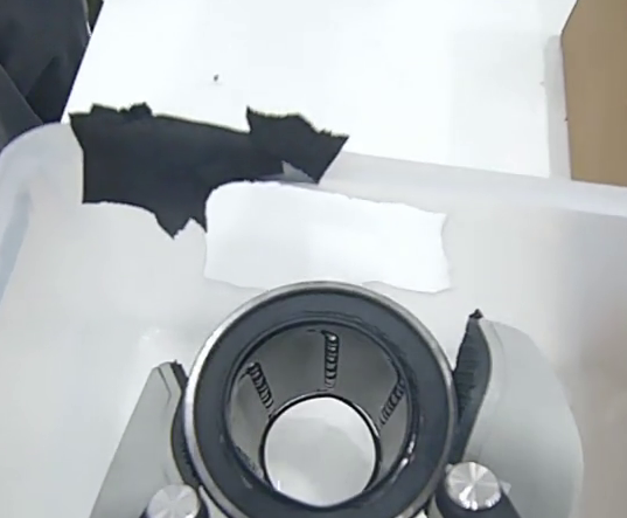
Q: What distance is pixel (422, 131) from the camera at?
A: Close to 28.4 centimeters.
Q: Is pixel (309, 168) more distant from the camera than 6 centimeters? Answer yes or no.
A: yes
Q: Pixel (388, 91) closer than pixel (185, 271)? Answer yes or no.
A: no
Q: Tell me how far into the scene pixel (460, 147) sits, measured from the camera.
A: Looks like 28.0 centimeters.
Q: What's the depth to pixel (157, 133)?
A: Maybe 14.4 centimeters.
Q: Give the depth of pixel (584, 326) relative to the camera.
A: About 19.0 centimeters from the camera.
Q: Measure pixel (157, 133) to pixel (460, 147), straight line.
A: I'd say 17.5 centimeters.
